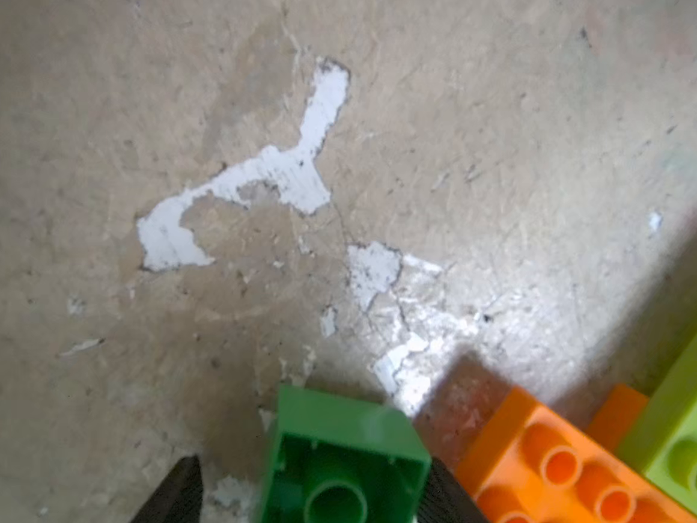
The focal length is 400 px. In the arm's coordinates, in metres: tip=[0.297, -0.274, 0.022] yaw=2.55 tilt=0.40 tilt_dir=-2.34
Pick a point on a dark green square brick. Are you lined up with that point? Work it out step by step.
Dark green square brick: pixel (334, 515)
Going straight down, the gripper lands at: (313, 483)
Error right in the image ≈ 0.004 m
Error up in the image ≈ -0.001 m
Image right, in the arm's axes = (cos(yaw), sin(yaw)) = (cos(2.55), sin(2.55)) = (-0.830, 0.558)
Image up, in the arm's axes = (-sin(yaw), cos(yaw)) = (-0.558, -0.830)
Move = error right · image right + error up · image up = 0.004 · (-0.830, 0.558) + (-0.001) · (-0.558, -0.830) = (-0.003, 0.003) m
Target = tip + move = (0.297, -0.274) + (-0.003, 0.003) = (0.294, -0.271) m
Distance to move = √((-0.003)² + 0.003²) = 0.004 m
Lined up (within 0.02 m)? 0.004 < 0.02, so yes
